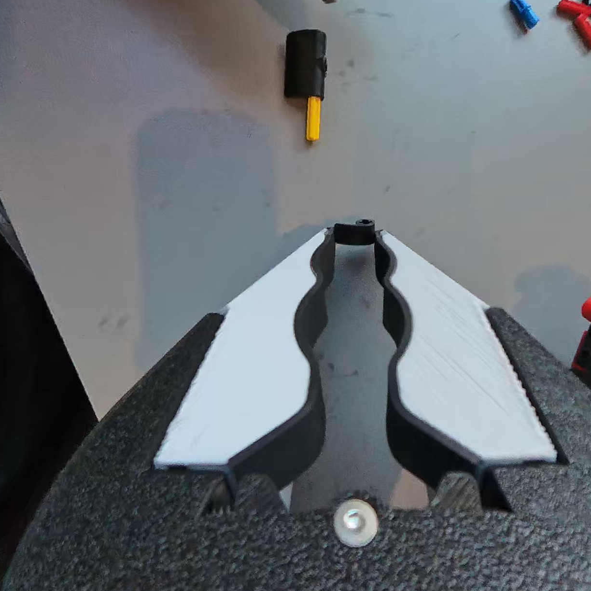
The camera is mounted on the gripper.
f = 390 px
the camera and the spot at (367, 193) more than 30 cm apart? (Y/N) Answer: N
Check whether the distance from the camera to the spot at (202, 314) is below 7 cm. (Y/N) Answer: N
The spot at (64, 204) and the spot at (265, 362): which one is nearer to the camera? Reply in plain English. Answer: Of the spot at (265, 362) and the spot at (64, 204), the one nearer the lens is the spot at (265, 362).
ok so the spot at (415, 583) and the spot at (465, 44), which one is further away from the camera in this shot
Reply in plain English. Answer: Of the spot at (415, 583) and the spot at (465, 44), the more remote from the camera is the spot at (465, 44).
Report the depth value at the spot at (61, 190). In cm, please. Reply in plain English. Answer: The z-distance from the camera to the spot at (61, 190) is 14.9 cm.
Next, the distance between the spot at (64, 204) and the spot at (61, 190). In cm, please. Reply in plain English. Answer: The 3D distance between the spot at (64, 204) and the spot at (61, 190) comes to 0.5 cm.
